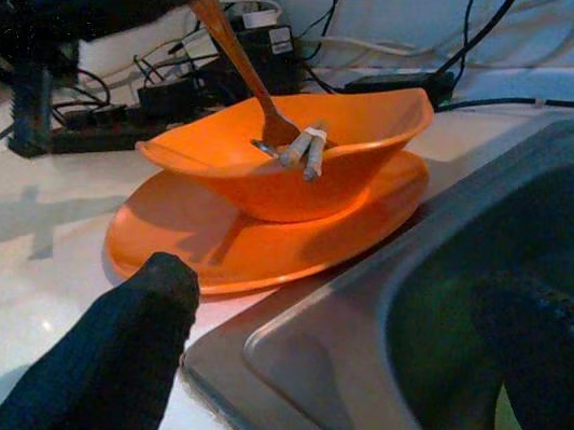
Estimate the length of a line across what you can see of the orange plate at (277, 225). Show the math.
Real span ≈ 20.1 cm
Edge pixels: (106, 240), (411, 214)
Apparent span = √((411 - 106)² + (240 - 214)²) = 306 px
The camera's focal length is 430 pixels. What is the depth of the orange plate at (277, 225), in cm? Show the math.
Distance = focal length × real span / apparent span = 430 × 20.1 / 306 = 28.2 cm
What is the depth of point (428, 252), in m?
0.256
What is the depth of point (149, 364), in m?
0.074
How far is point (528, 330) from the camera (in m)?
0.081
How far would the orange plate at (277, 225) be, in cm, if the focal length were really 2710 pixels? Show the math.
Distance = focal length × real span / apparent span = 2710 × 20.1 / 306 = 178.0 cm
